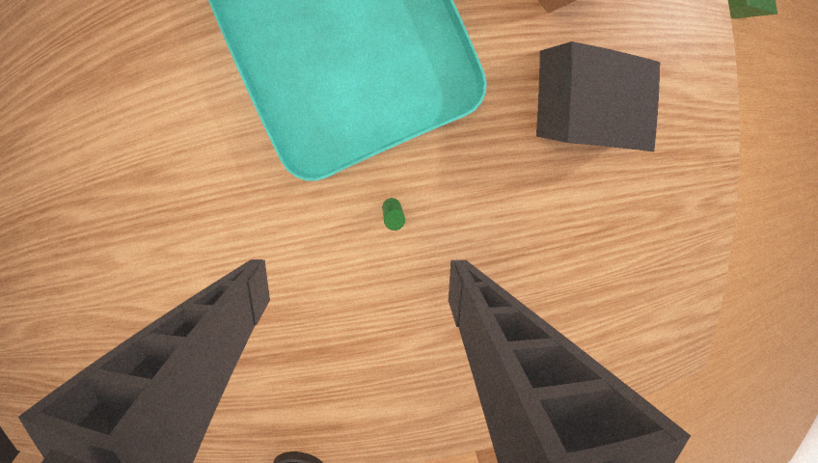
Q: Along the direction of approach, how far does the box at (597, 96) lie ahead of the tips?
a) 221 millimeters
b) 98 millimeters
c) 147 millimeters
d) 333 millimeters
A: a
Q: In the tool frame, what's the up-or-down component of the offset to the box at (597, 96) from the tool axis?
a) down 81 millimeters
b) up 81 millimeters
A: b
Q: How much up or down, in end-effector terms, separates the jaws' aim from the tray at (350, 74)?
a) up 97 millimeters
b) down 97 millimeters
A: a
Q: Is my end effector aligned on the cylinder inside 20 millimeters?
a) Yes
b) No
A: b
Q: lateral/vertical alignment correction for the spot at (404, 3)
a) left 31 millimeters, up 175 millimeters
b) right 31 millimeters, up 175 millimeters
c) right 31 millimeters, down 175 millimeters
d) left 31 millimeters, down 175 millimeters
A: b
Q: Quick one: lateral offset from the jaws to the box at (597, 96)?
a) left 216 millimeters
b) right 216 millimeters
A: b
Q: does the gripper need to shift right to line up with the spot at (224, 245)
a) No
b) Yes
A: a
